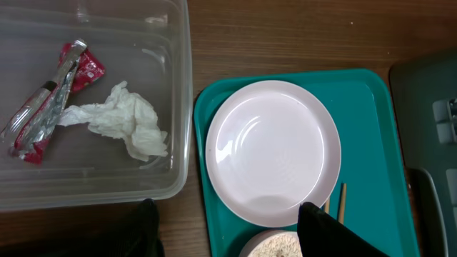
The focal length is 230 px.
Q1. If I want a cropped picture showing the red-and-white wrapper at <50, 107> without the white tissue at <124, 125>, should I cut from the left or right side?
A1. right

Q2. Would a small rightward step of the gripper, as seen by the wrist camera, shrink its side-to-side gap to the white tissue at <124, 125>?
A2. no

